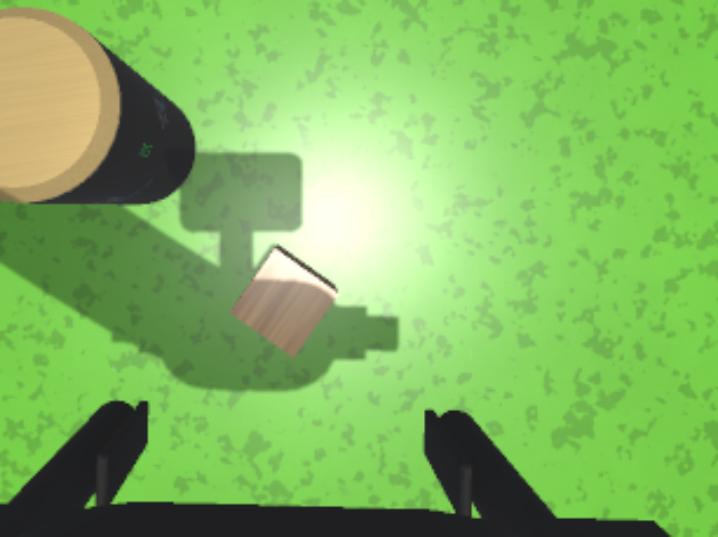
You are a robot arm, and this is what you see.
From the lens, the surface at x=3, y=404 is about 29.4 cm away.
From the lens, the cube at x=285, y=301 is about 26.9 cm away.
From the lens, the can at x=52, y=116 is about 15.7 cm away.
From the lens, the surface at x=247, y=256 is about 29.8 cm away.
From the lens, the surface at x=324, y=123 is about 29.6 cm away.
